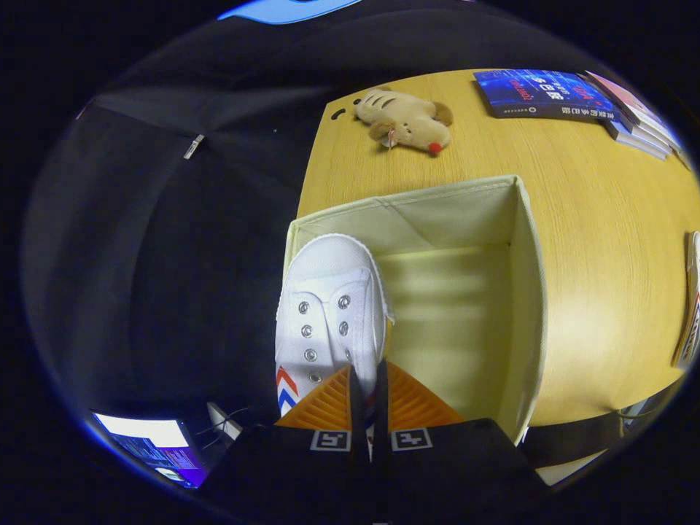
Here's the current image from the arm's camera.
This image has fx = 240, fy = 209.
Q: The spot at pixel x=184, y=285 is how far from the spot at pixel x=321, y=176 in cm? A rough figure will do. Reply in plain English.
A: A straight line from the spot at pixel x=321, y=176 to the spot at pixel x=184, y=285 would be 56 centimeters long.
Q: Could you check which is nearer to the camera, the spot at pixel x=340, y=418 or the spot at pixel x=214, y=267? Reply in plain English.
A: Of the two, the spot at pixel x=340, y=418 and the spot at pixel x=214, y=267, the one nearest the camera is the spot at pixel x=340, y=418.
Q: Is it the case that the spot at pixel x=321, y=176 is closer to the camera than the spot at pixel x=240, y=327?
A: yes
Q: Please tell me whether the spot at pixel x=399, y=389 or the spot at pixel x=504, y=111 is farther from the camera. Reply in plain English.
A: From the camera's viewpoint, the farther of the spot at pixel x=399, y=389 and the spot at pixel x=504, y=111 is the spot at pixel x=504, y=111.
Q: How far from the spot at pixel x=504, y=111 is the spot at pixel x=340, y=418 in cm? A rough figure will do. Reply in plain English.
A: The segment joining the spot at pixel x=340, y=418 and the spot at pixel x=504, y=111 has a length of 49 centimeters.
Q: What's the depth to the spot at pixel x=184, y=285 in cm? A rough figure will do. Reply in plain English.
A: The spot at pixel x=184, y=285 is at a depth of 62 centimeters.
